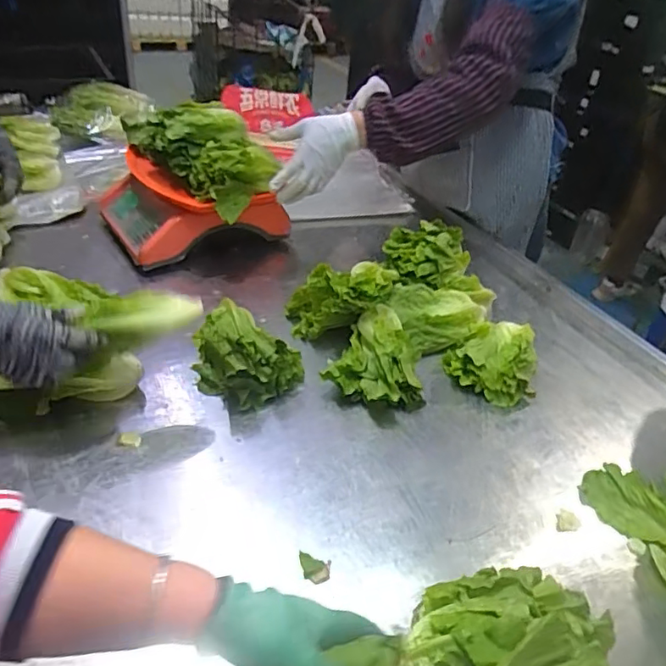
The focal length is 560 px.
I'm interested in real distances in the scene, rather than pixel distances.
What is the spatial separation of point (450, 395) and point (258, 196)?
475 millimetres

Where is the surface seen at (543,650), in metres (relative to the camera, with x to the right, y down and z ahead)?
(0.164, 0.247, 0.426)

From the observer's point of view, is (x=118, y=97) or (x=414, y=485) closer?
(x=414, y=485)

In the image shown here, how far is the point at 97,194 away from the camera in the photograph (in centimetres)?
119.3

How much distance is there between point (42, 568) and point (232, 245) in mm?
779

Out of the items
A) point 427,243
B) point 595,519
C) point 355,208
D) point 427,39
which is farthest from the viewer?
point 355,208

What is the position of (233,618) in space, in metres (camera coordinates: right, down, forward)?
(-0.067, 0.194, 0.370)

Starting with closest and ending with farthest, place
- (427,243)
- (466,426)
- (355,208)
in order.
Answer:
(466,426), (427,243), (355,208)

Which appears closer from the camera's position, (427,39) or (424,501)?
(424,501)

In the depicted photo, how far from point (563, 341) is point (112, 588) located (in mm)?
825

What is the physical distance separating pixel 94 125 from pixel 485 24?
88.8cm

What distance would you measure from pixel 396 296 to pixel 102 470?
19.62 inches

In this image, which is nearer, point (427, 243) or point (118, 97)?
point (427, 243)

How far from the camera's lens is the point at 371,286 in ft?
2.669

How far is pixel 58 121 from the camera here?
4.328 ft

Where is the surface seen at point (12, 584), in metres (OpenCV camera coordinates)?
(-0.212, 0.166, 0.362)

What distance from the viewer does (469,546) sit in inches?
23.91

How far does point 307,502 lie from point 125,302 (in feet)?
1.042

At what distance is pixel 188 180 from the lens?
0.971 metres

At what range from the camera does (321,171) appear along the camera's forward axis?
97.5 centimetres

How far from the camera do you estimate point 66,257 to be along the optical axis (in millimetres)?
1010

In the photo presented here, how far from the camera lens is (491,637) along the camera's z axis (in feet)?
1.390

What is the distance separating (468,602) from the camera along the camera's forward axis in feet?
1.564
